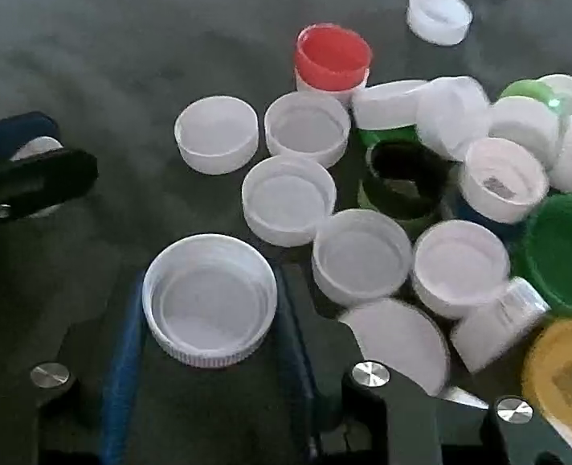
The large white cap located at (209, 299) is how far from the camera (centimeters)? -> 11.5
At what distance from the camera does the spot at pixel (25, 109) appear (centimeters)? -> 20.7
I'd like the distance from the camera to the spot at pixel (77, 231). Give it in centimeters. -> 17.2
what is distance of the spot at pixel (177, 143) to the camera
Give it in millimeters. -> 191
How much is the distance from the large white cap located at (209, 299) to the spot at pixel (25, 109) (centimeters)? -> 15.8
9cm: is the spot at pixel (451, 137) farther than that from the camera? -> Yes
